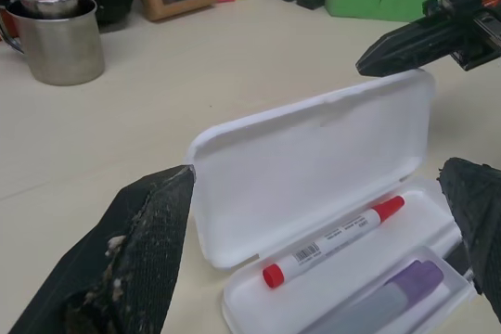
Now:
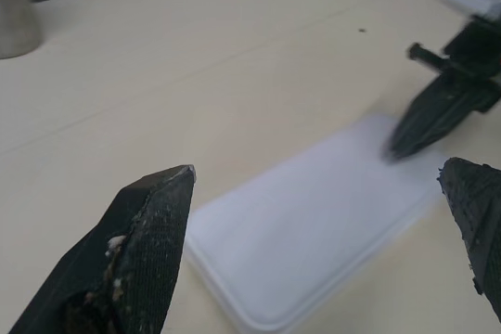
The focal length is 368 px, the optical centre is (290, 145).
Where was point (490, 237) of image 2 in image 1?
on the gripper
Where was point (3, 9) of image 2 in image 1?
[74, 40]
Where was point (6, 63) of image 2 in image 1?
[68, 89]
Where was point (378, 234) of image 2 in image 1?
[433, 306]
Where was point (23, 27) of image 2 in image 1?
[89, 57]
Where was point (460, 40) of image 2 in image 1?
moved
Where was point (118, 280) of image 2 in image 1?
on the gripper
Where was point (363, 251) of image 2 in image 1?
[416, 326]
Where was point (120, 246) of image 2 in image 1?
on the gripper
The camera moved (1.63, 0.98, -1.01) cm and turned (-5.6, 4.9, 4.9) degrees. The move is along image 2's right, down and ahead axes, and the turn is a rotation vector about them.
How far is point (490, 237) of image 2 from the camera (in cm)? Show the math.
In image 1: it moves with the camera, so can't triangulate
Depth by eye ≈ 7.8 cm
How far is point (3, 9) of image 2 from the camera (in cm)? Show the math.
In image 1: (74, 40)
Lens distortion: too large to triangulate
Depth by eye ≈ 34.7 cm
